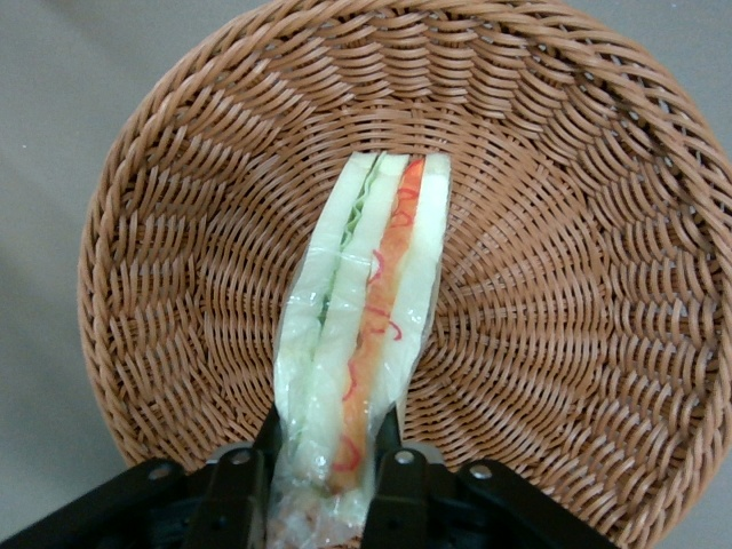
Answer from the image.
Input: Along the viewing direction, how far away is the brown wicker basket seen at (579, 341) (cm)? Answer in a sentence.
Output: The depth is 22.2 centimetres.
